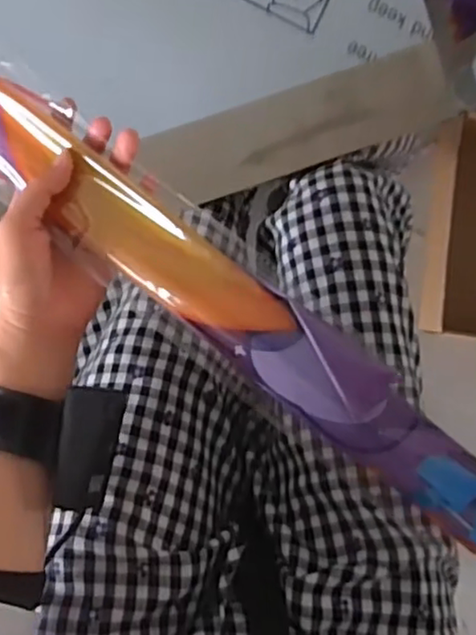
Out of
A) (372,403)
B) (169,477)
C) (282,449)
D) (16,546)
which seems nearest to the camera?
(16,546)

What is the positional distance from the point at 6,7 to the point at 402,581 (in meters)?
0.52

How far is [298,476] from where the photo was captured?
1.562 ft

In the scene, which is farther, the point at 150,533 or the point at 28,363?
the point at 150,533

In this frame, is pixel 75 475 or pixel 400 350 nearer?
pixel 75 475

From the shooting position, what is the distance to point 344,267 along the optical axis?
0.48 m

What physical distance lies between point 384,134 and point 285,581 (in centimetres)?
33.8

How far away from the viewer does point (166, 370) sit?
0.47 metres

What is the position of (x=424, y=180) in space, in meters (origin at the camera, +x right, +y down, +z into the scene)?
(0.291, -0.216, 1.031)

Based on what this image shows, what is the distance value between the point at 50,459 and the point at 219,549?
0.481 feet

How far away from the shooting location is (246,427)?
534mm

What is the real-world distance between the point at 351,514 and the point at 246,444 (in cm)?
11.0

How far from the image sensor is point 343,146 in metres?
0.51

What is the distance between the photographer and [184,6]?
51.5 centimetres

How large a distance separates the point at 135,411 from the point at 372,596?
0.658ft

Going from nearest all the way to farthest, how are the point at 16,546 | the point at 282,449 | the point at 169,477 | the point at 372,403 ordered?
the point at 16,546 < the point at 372,403 < the point at 169,477 < the point at 282,449

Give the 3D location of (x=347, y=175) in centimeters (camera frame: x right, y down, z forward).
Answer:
(8.4, -11.0, 50.1)

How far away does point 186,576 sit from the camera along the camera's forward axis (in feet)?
1.37

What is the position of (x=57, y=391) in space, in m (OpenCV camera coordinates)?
(-0.112, 0.045, 0.385)

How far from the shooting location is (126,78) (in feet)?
1.76

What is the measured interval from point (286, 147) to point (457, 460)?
26.2cm

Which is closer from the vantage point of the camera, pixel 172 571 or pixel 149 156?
pixel 172 571

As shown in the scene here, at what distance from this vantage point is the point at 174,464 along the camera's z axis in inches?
17.68
